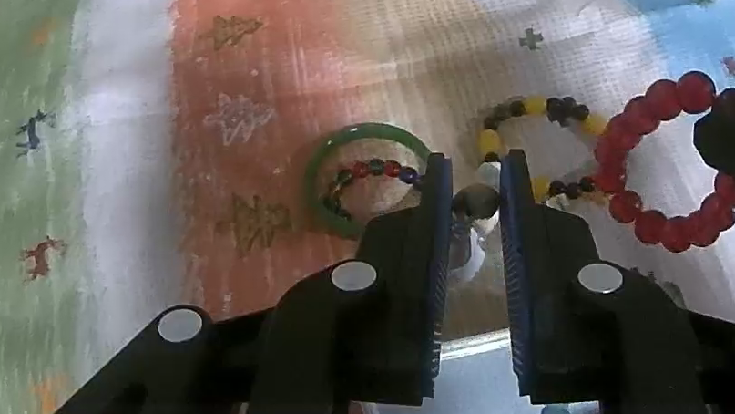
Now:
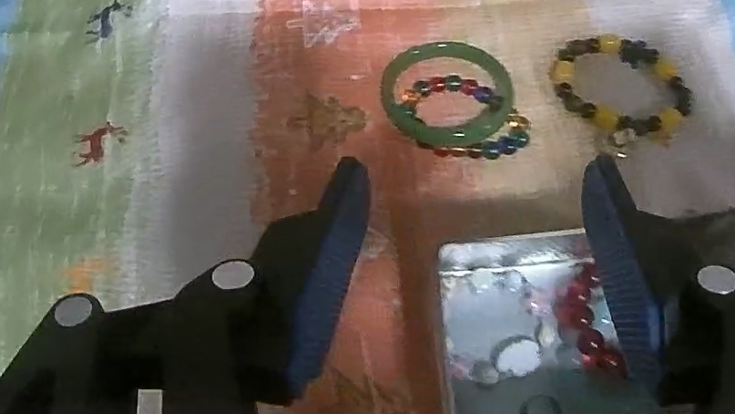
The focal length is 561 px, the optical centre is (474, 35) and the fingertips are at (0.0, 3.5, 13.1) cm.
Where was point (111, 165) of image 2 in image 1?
[57, 280]
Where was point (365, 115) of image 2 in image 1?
[290, 212]
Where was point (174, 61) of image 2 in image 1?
[101, 170]
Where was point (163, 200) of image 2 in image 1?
[110, 313]
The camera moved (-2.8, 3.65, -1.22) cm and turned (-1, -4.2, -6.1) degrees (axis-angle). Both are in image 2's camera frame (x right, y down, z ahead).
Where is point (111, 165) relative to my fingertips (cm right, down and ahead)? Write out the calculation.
Match in image 1: (57, 280)
Lens distortion: too large to triangulate
Depth by eye ≈ 25.7 cm
Right of the camera ≈ -20.0 cm
Down from the camera ≈ 7.2 cm
Offset = (right, down, depth) − fingertips = (-20.0, 7.2, 25.7) − (0.0, 3.5, 13.1) = (-20.0, 3.7, 12.6) cm
Between the fingers? no
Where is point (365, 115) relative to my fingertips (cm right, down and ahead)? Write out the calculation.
Match in image 1: (290, 212)
Lens distortion: too large to triangulate
Depth by eye ≈ 30.0 cm
Right of the camera = (x − centre x) × depth ÷ focal length = (365 − 474) × 30.0 ÷ 561 = -5.8 cm
Down from the camera = (y − centre y) × depth ÷ focal length = (115 − 35) × 30.0 ÷ 561 = 4.3 cm
Offset = (right, down, depth) − fingertips = (-5.8, 4.3, 30.0) − (0.0, 3.5, 13.1) = (-5.8, 0.8, 16.9) cm
Between the fingers? no
